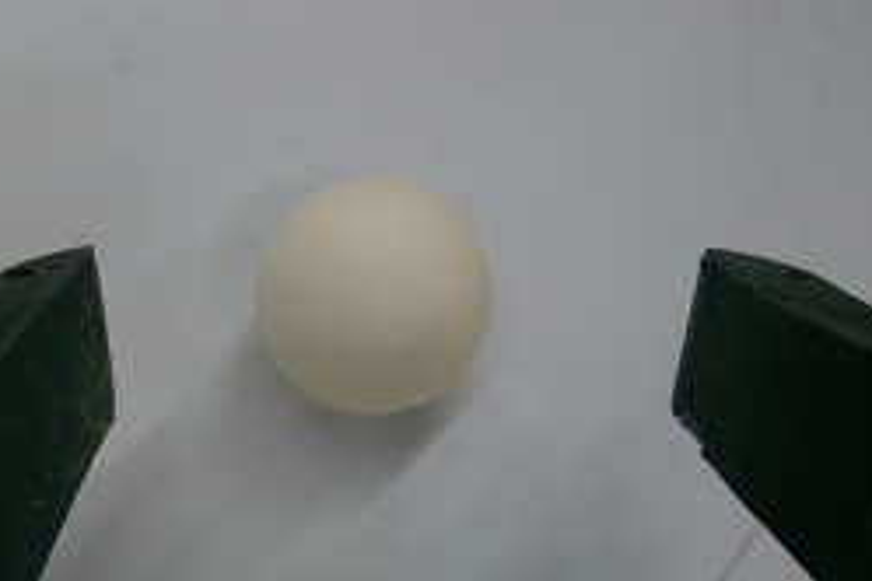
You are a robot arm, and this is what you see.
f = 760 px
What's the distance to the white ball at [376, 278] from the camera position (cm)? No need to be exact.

12 cm

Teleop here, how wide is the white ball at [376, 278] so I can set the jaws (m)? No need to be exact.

0.04 m

